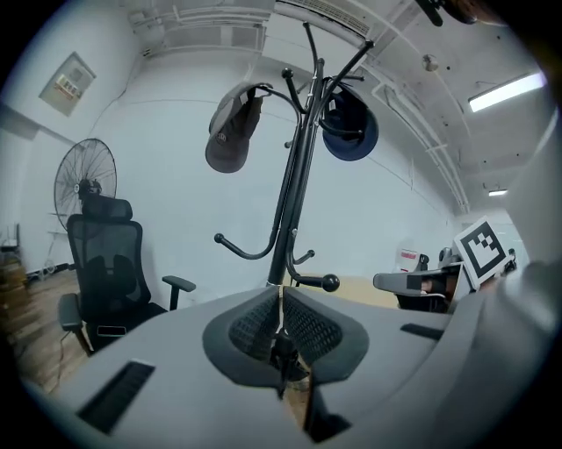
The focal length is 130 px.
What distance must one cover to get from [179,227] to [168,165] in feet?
1.87

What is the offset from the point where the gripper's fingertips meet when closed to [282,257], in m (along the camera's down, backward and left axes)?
(0.012, -0.142, 0.007)

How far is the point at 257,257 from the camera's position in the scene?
27.2 cm

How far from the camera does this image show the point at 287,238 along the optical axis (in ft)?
0.82

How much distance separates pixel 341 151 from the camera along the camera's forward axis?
28.8 centimetres

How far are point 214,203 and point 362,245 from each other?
157.0 centimetres

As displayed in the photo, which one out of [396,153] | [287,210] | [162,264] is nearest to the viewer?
[287,210]

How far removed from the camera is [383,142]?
1486 millimetres

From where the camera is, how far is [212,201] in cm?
102.3

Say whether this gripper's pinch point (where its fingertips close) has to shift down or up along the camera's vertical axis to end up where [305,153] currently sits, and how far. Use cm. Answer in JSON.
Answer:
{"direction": "up", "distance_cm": 20.4}

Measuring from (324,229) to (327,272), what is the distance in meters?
0.45

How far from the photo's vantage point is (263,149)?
3.646 ft

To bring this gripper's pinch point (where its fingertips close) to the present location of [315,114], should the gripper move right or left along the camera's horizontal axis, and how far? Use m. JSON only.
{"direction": "right", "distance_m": 0.071}

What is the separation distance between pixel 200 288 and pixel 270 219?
2.887ft

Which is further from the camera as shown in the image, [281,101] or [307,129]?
[281,101]

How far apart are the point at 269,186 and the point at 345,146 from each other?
0.90 metres

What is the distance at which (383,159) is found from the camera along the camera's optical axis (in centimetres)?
147.2

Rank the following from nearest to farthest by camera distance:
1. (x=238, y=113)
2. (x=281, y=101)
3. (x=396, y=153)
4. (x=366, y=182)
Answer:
(x=238, y=113) < (x=281, y=101) < (x=366, y=182) < (x=396, y=153)

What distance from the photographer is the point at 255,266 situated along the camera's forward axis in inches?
43.93

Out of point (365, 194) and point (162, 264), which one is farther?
point (365, 194)

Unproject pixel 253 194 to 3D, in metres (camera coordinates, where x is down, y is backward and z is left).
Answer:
(-0.249, -1.100, 0.242)

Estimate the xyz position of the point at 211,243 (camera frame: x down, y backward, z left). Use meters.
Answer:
(0.166, -1.027, 0.589)

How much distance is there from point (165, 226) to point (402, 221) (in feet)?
9.36

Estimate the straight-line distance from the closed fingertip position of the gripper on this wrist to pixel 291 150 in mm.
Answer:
269

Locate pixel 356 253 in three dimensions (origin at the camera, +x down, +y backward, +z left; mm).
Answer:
(343, -1361, -844)

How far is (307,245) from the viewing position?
4.006 feet
